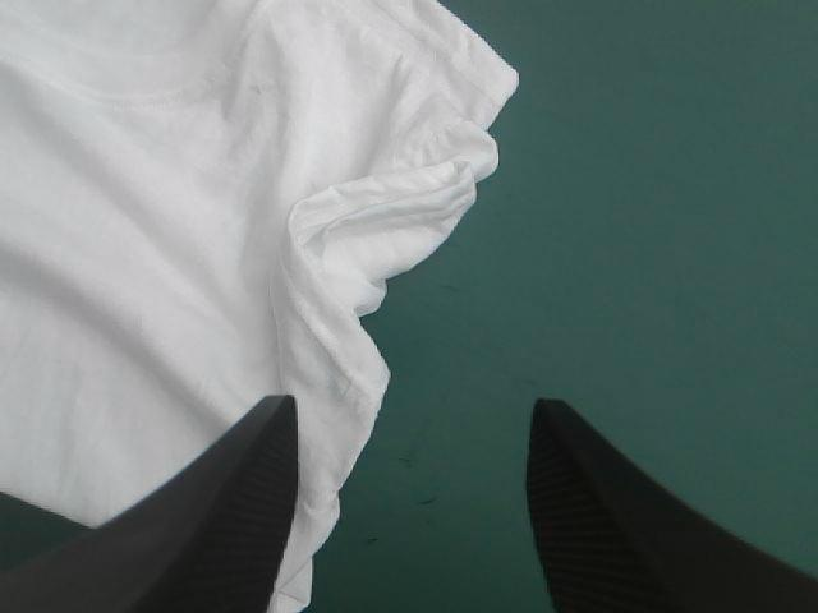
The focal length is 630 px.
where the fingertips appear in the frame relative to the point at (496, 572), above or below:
above
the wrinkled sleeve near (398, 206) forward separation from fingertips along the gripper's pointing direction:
16 cm
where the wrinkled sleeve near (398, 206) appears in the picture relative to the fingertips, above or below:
above
